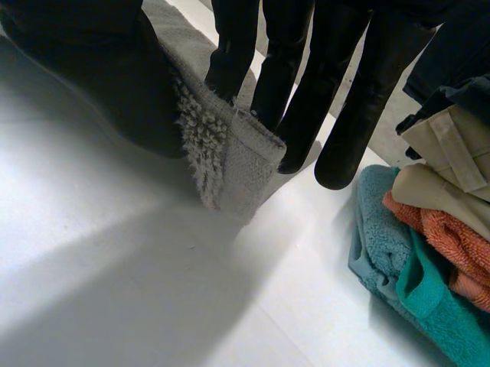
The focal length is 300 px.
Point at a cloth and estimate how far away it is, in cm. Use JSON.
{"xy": [452, 237], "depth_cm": 20.4}
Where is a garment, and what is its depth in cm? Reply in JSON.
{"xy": [452, 139], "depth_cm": 19.8}
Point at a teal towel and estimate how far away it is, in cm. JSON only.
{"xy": [458, 328], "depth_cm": 20.1}
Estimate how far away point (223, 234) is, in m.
0.22
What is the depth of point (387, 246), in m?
0.25
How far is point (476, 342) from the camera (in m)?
0.20
